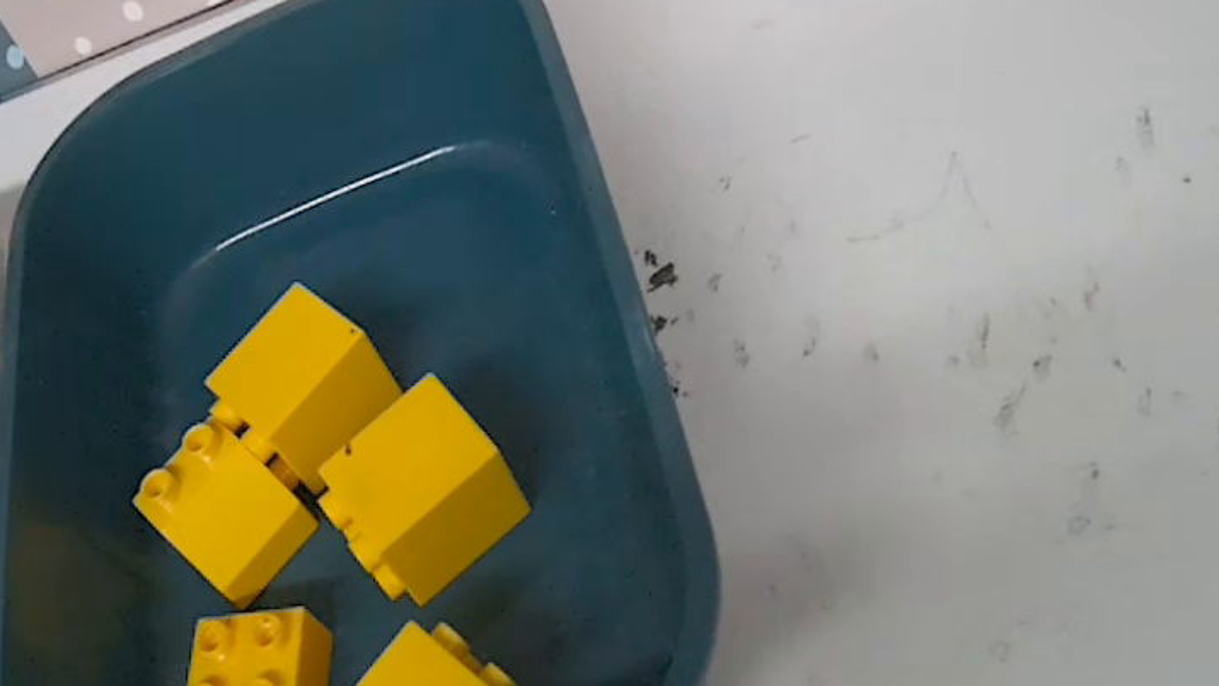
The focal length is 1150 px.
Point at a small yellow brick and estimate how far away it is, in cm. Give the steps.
Location: (215, 504)
Opposite edges: (172, 458), (282, 568)
Size in pixels = √((282 - 172)² + (568 - 458)²) = 156 px
Physical size ≈ 4.1 cm
Depth = focal length · physical size / size in pixels = 1150 · 4.1 / 156 = 30.2 cm
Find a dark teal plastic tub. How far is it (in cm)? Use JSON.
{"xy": [363, 156], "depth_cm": 37.4}
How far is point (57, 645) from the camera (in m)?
0.28
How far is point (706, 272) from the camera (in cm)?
32.7
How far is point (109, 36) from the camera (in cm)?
51.3
